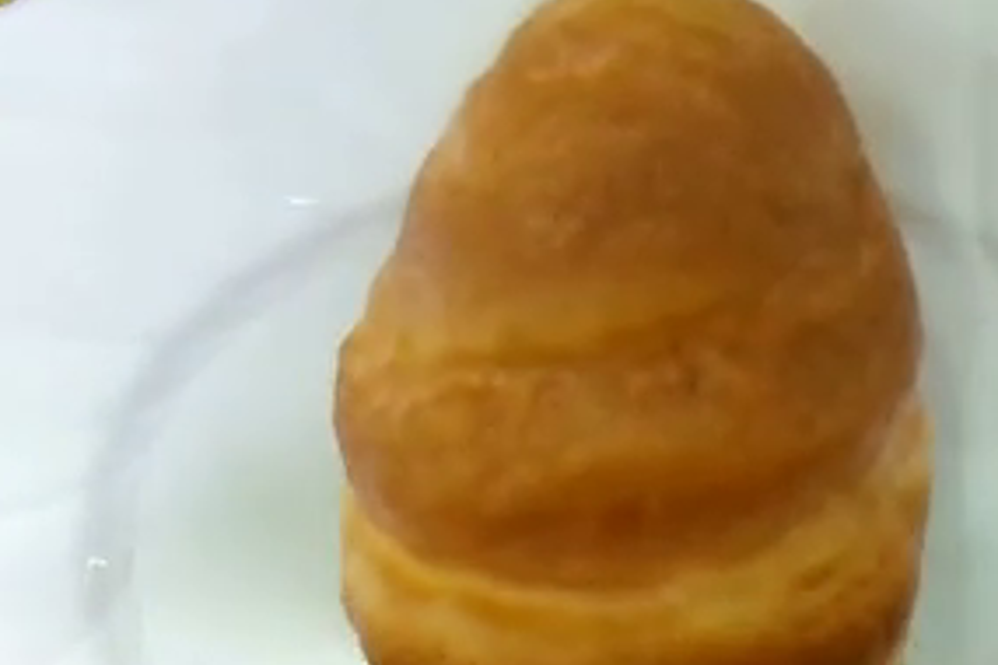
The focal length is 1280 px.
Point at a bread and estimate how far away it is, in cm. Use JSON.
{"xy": [632, 425], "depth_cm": 9.2}
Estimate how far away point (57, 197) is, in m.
0.13
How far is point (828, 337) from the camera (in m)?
0.09
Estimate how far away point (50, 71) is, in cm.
12.2
